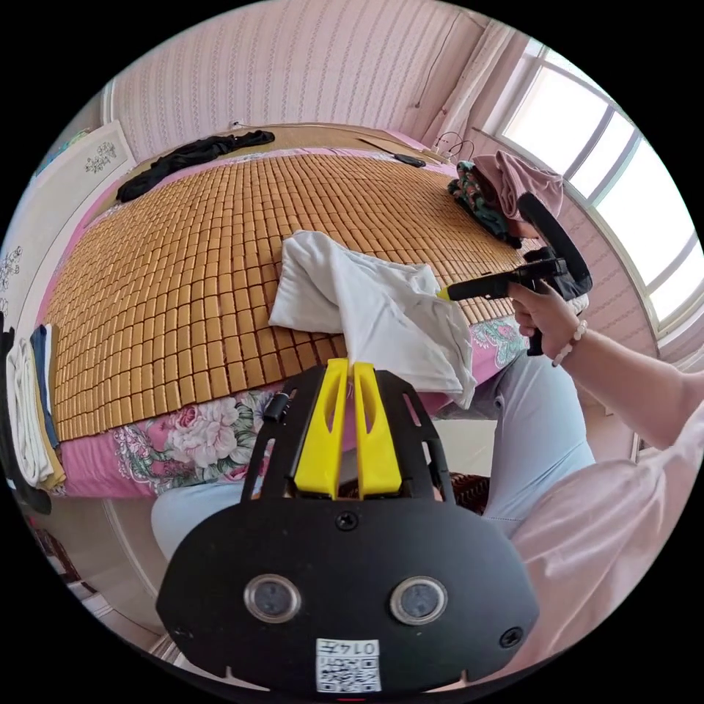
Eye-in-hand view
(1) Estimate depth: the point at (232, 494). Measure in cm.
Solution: 22.0 centimetres from the camera.
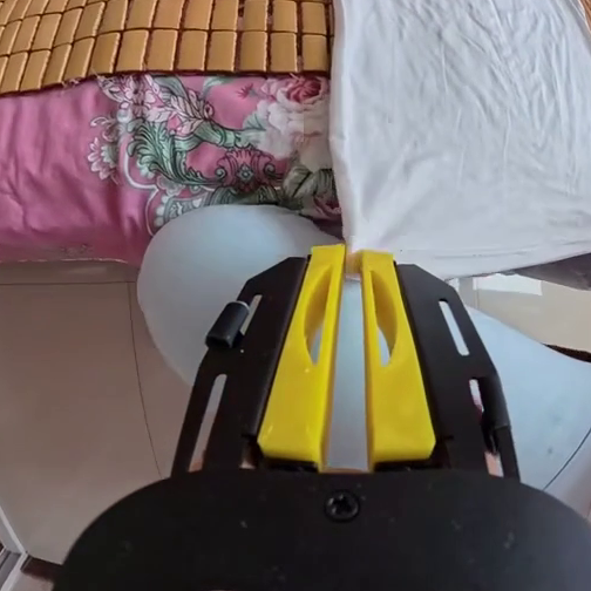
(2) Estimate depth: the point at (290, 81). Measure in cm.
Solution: 24.0 centimetres from the camera.
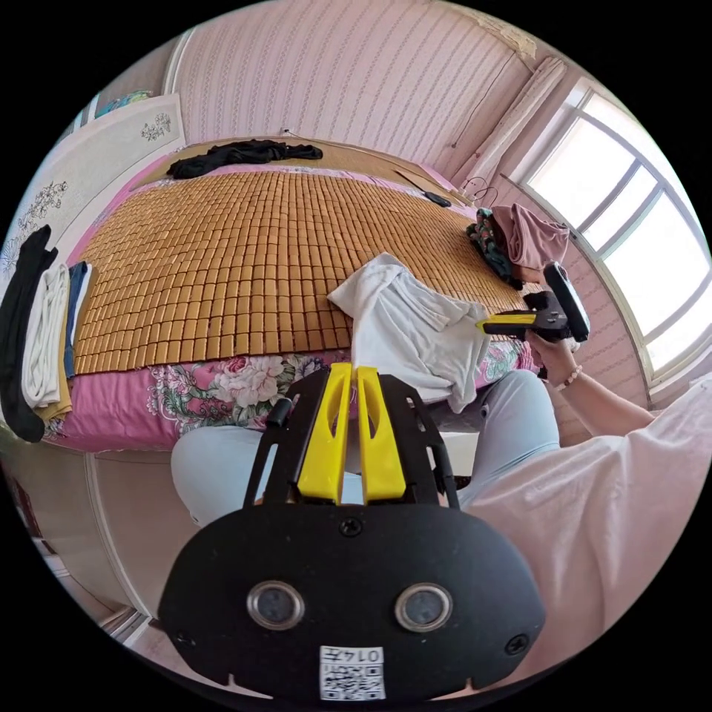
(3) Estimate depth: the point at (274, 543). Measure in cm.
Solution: 4.0 centimetres from the camera.
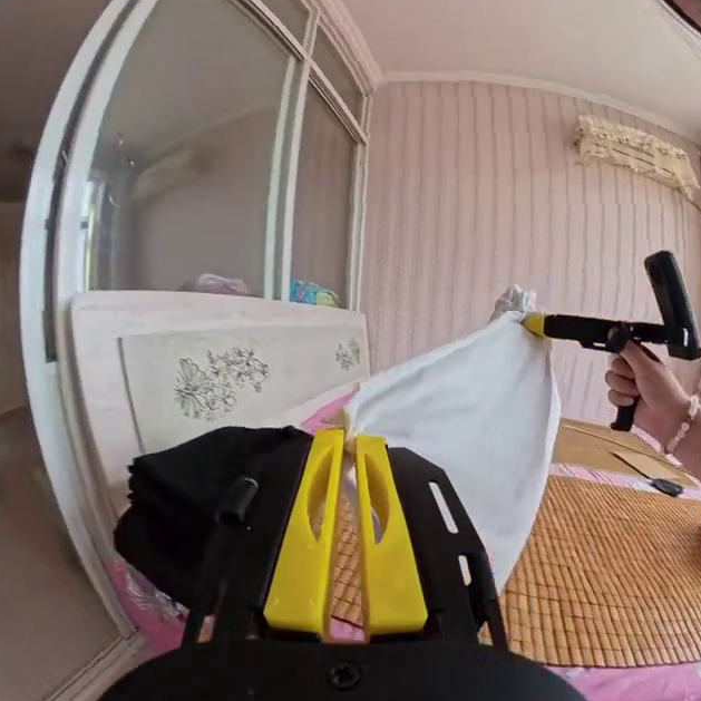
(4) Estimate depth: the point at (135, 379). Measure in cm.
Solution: 70.5 centimetres from the camera.
